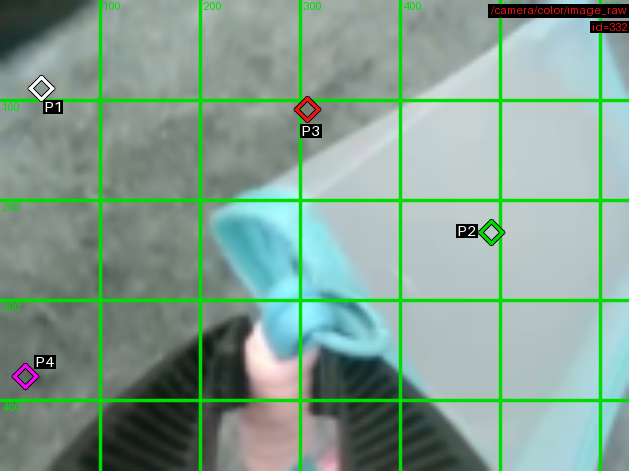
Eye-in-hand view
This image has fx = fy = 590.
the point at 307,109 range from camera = 0.26 m.
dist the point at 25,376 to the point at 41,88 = 0.11 m.
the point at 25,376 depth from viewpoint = 0.23 m.
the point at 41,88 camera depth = 0.24 m.
